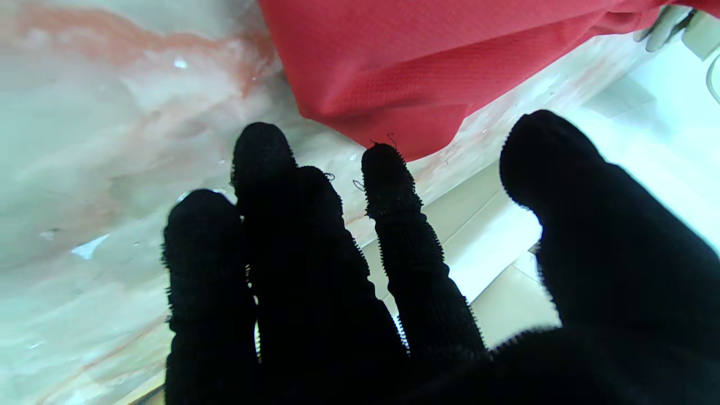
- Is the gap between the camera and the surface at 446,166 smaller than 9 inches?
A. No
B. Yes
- A
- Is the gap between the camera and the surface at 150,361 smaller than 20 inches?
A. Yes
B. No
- A
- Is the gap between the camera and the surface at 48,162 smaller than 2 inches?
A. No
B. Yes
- A
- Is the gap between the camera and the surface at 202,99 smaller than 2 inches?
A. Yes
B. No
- B
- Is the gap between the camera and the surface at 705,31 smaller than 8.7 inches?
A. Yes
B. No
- B
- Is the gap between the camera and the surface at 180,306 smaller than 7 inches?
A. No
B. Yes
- B
